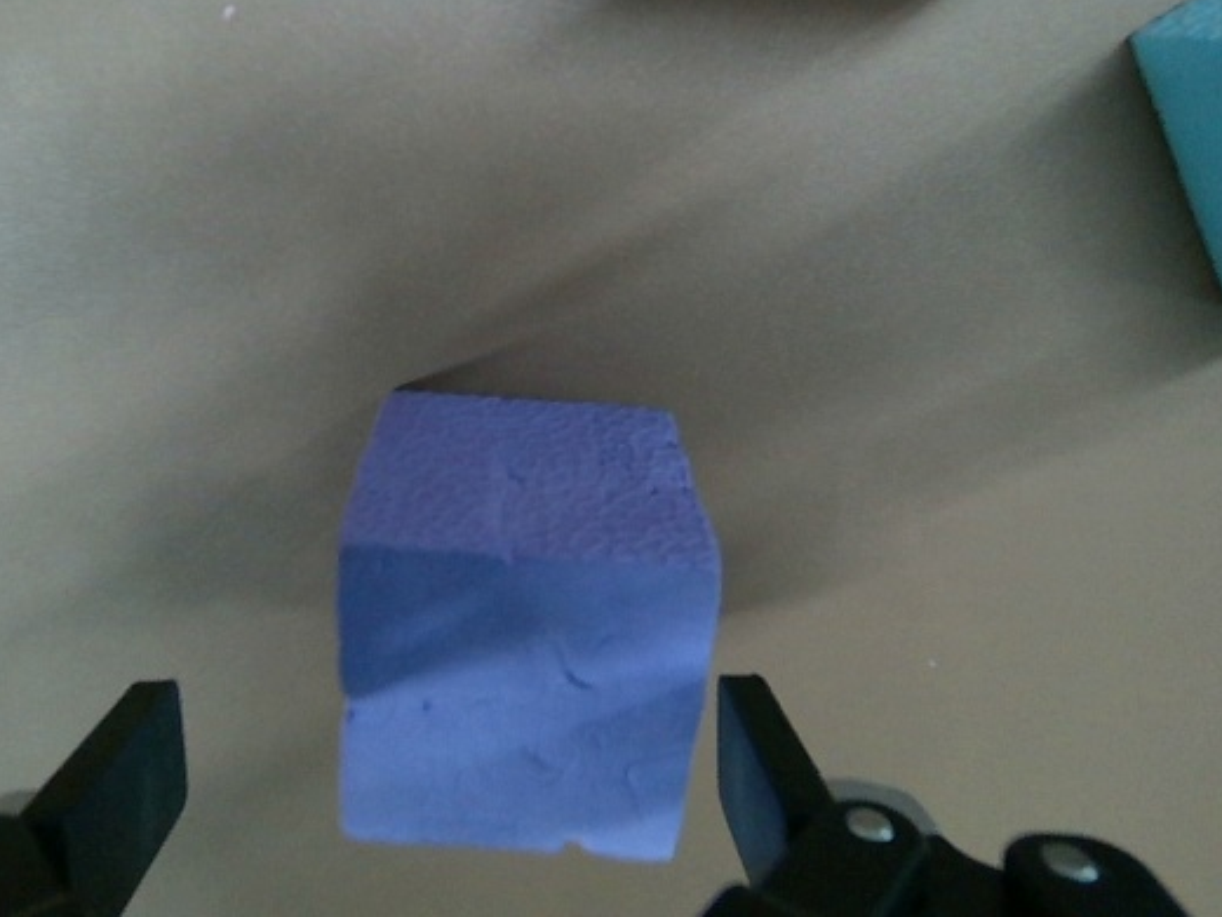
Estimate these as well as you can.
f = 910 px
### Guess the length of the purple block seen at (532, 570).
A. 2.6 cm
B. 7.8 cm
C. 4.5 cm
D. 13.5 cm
B

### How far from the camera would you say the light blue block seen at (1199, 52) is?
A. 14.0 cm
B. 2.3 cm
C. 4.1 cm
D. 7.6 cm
A

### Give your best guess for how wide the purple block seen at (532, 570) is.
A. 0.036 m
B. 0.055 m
B

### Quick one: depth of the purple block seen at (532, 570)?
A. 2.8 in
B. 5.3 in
B

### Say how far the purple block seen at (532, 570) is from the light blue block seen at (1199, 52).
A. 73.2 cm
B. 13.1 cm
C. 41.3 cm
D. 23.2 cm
B

